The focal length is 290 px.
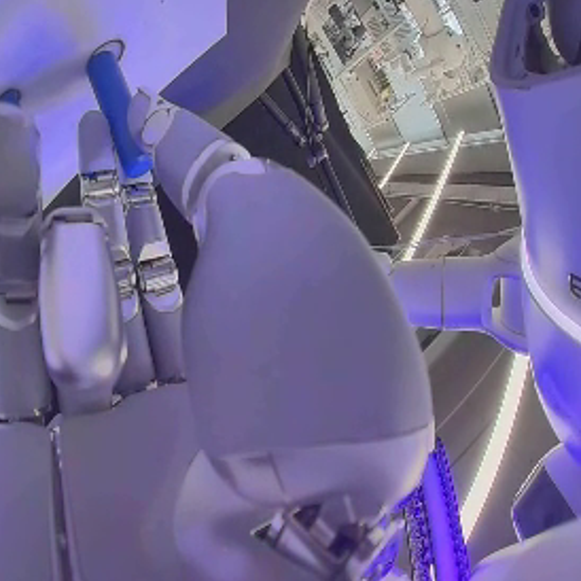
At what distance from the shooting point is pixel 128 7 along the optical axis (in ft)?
0.279

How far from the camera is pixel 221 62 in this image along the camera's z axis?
9.69 inches

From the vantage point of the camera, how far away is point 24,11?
0.043 meters

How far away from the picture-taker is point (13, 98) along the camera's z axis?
6.2 cm

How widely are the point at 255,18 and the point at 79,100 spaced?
180mm

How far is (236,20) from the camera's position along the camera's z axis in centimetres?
18.6

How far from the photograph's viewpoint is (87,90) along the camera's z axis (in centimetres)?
10.8

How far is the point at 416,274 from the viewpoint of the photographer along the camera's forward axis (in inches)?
18.70

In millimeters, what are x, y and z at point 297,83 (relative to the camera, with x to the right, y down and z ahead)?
(37, -402, 635)

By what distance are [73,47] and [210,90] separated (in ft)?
0.814

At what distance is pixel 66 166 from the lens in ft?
0.528

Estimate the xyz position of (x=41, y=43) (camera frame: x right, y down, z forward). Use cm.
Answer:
(-8.8, -7.1, 5.9)

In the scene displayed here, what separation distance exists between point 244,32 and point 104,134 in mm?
195

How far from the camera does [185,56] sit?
174 millimetres

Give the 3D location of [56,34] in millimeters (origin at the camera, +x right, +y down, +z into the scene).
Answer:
(-84, -75, 62)
